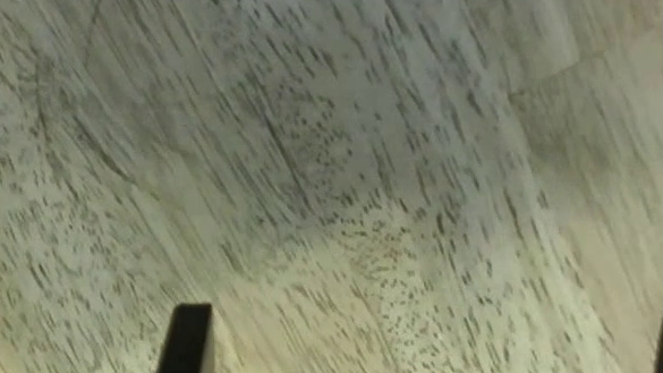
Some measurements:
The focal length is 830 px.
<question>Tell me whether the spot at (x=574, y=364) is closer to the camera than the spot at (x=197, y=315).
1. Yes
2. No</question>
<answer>2.</answer>
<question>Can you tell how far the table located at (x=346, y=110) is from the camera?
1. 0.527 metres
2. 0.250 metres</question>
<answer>2.</answer>
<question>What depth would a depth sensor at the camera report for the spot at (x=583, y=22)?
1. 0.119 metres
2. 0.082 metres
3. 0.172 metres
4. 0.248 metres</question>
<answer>4.</answer>
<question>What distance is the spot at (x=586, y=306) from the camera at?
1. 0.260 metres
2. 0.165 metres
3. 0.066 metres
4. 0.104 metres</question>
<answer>1.</answer>
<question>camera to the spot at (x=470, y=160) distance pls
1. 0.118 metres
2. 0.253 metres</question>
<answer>2.</answer>
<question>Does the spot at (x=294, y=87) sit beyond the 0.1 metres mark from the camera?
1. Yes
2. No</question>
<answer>1.</answer>
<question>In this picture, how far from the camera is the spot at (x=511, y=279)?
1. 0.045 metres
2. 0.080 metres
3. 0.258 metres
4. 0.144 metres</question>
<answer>3.</answer>
